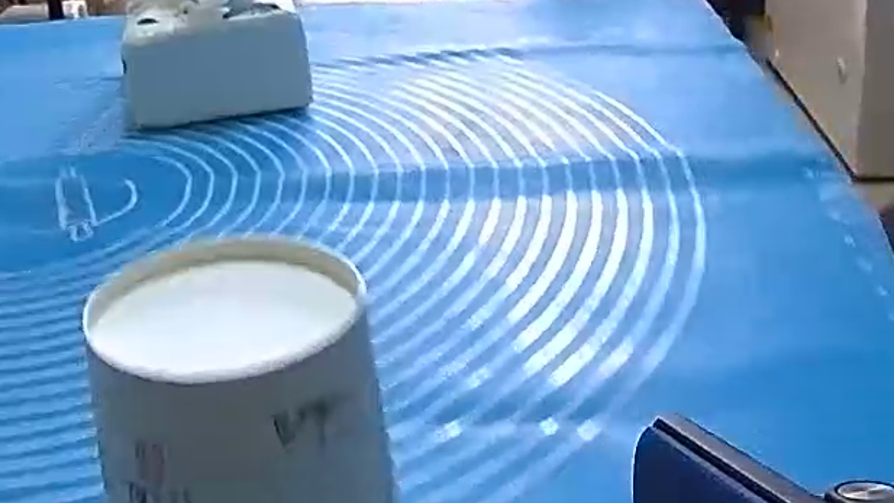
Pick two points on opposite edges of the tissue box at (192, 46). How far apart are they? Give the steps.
Real span ≈ 8.7 cm
Edges: (122, 57), (303, 30)
Apparent span = √((303 - 122)² + (57 - 30)²) = 183 px
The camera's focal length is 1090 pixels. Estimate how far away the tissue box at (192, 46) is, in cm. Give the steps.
Depth = focal length × real span / apparent span = 1090 × 8.7 / 183 = 51.8 cm
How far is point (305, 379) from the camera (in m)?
0.173
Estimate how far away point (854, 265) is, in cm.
32.9
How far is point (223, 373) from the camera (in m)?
0.170
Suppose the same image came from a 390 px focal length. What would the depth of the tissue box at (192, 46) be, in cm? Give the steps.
Depth = focal length × real span / apparent span = 390 × 8.7 / 183 = 18.5 cm
